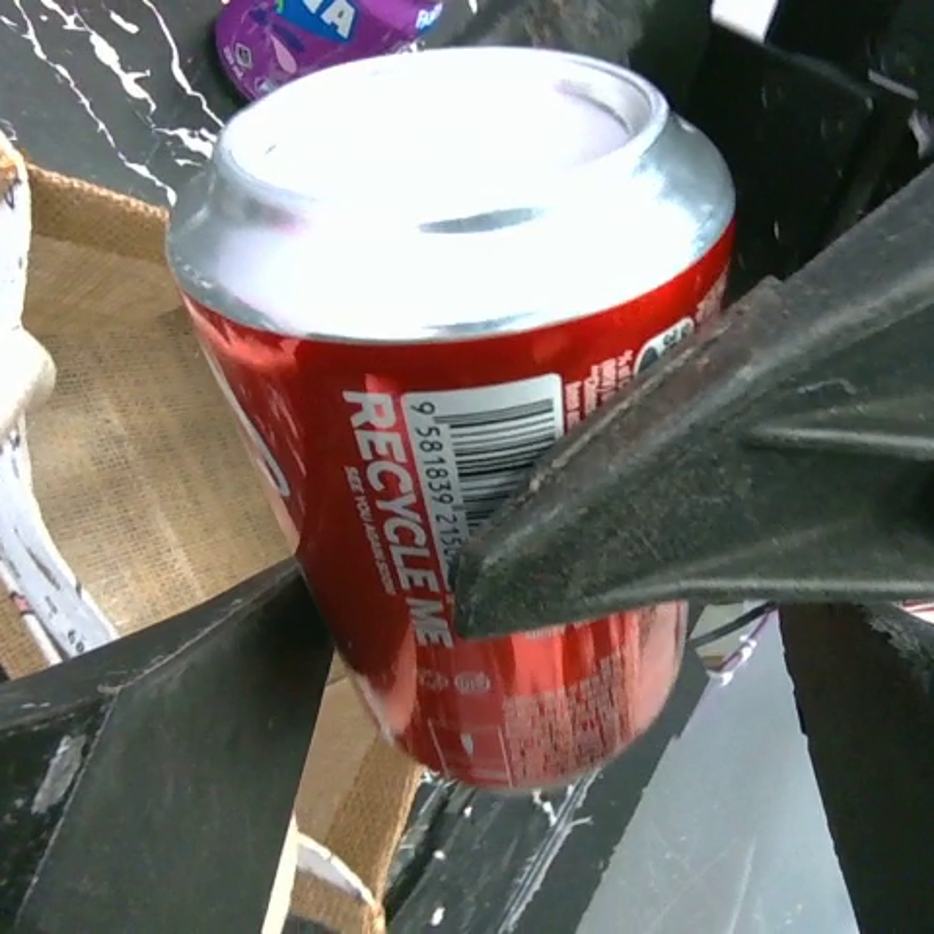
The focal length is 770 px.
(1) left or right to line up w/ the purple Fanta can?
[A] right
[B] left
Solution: [B]
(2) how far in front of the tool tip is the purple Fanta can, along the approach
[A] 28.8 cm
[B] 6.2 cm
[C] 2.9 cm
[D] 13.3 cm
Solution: [A]
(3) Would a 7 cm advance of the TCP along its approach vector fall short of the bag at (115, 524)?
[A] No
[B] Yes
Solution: [B]
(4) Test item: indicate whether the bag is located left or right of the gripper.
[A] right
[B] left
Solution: [B]
